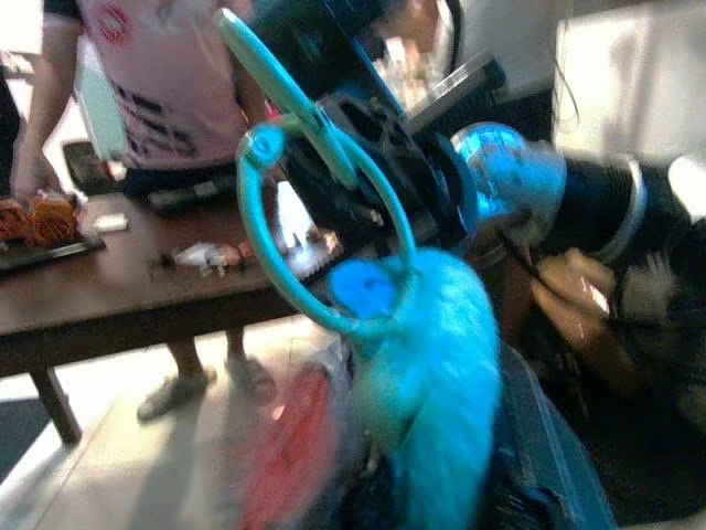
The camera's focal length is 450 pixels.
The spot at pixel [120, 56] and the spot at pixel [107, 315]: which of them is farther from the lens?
spot at pixel [120, 56]
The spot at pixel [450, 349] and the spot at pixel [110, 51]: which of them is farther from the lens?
spot at pixel [110, 51]
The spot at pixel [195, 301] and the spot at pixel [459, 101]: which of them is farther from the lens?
spot at pixel [195, 301]
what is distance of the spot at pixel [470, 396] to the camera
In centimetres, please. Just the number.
6.8
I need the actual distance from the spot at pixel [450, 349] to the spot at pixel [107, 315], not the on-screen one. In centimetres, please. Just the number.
56.5
